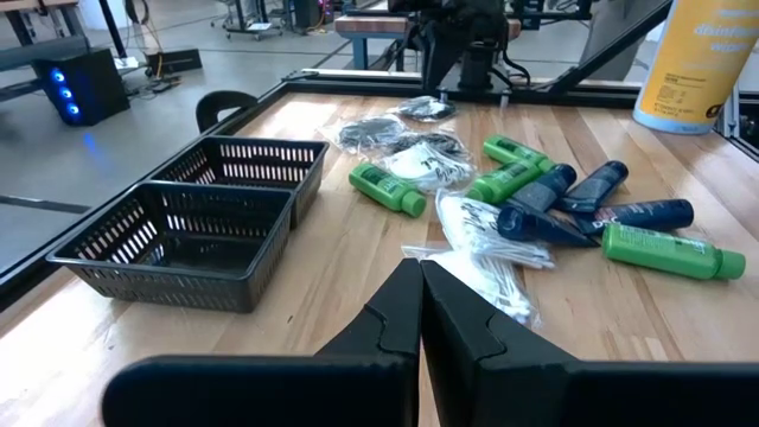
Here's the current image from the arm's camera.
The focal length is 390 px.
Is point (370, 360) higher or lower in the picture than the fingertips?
lower
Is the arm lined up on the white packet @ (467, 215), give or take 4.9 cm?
nope
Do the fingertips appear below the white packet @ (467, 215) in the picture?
yep
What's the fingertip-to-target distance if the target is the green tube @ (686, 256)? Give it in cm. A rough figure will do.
33 cm
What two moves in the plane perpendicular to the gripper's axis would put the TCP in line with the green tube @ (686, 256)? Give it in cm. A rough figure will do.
25 cm right, then 9 cm down
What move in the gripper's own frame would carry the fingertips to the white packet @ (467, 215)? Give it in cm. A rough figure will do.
7 cm right, then 6 cm down, then 23 cm forward
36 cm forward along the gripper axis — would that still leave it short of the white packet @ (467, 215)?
nope
